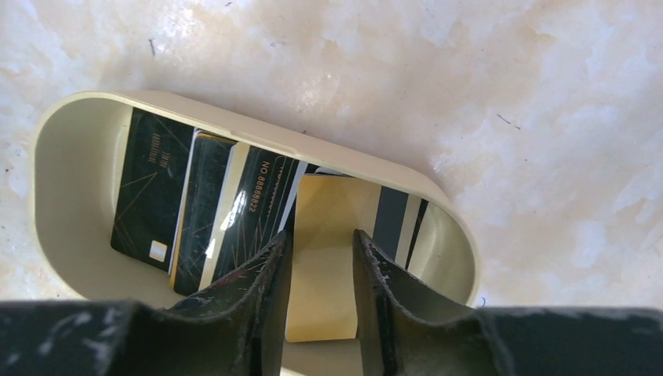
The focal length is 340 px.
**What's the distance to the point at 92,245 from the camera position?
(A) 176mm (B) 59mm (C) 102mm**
(A) 176mm

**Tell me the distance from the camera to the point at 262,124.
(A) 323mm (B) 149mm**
(B) 149mm

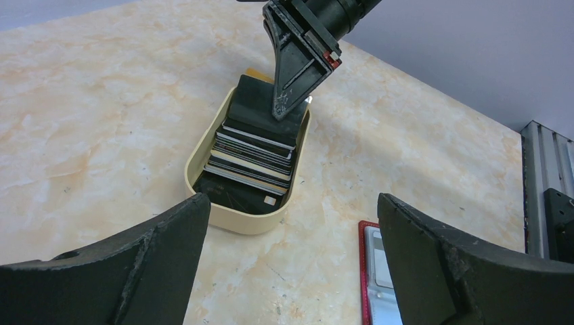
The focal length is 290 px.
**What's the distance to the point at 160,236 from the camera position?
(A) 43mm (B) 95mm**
(B) 95mm

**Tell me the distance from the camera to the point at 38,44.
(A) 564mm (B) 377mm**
(B) 377mm

